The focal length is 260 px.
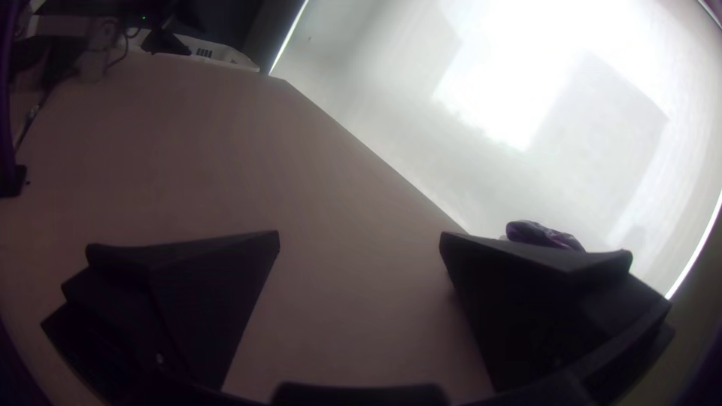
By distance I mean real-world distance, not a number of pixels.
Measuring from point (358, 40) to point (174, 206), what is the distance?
2.883 feet

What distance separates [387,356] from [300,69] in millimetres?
1138

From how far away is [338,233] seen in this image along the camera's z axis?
32.3 cm

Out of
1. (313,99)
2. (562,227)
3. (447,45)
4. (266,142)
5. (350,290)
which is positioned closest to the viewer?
(350,290)

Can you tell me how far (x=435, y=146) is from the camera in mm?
714

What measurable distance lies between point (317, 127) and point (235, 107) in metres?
0.215

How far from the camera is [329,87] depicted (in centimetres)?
96.8

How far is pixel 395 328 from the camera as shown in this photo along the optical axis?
0.744ft

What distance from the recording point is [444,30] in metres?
0.683

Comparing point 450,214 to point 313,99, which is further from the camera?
point 313,99

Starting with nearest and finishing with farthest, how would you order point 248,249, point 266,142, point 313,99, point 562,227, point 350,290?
1. point 248,249
2. point 350,290
3. point 266,142
4. point 562,227
5. point 313,99

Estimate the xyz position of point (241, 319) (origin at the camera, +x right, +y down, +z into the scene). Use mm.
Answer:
(-41, 50, 70)

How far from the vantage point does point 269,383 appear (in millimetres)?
127

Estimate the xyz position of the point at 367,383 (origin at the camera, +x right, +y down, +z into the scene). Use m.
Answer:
(0.005, 0.173, 0.159)

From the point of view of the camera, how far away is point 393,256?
33.7 cm

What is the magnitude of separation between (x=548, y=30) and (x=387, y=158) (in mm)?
636

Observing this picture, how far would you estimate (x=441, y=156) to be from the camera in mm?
704

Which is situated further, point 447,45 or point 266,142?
point 447,45

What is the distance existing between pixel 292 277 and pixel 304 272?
1.6cm

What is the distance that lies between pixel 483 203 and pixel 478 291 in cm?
62.5

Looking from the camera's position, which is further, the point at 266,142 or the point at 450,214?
the point at 450,214

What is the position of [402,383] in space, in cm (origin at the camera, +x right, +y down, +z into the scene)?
(3.6, 18.7, 17.0)

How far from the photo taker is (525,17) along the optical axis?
1.729 feet
